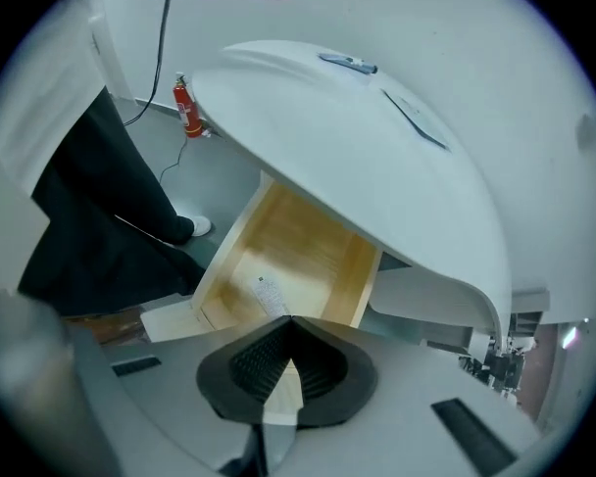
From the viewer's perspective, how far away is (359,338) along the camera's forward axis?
66mm

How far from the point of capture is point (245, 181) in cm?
83.7

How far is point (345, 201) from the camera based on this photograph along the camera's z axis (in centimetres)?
8.7

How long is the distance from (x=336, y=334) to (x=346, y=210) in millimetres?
72

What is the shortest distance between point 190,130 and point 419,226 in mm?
1277

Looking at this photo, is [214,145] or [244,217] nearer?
[244,217]

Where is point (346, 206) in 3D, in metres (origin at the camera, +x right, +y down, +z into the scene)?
(0.029, -0.020, 0.086)

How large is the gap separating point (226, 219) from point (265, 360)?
0.803 meters

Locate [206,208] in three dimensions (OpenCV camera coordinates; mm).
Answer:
(-515, -174, 746)

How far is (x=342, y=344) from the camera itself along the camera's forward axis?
6.3 cm

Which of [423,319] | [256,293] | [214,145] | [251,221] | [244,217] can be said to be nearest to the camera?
[244,217]

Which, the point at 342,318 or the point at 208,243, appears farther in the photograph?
the point at 208,243

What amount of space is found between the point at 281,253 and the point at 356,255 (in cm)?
16.1

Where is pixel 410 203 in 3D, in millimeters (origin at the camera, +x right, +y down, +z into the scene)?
(92, -29, 104)

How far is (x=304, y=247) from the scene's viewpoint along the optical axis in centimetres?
33.2

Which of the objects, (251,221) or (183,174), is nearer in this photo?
(251,221)

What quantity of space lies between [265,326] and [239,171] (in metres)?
0.953

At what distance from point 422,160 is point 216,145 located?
3.745 feet

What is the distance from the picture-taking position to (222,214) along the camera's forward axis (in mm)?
761

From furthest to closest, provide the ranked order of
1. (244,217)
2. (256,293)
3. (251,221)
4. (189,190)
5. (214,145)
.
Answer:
(214,145), (189,190), (256,293), (251,221), (244,217)

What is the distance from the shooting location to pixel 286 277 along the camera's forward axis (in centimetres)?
30.8

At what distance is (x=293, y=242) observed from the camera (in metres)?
0.327

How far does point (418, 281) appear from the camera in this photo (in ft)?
1.917
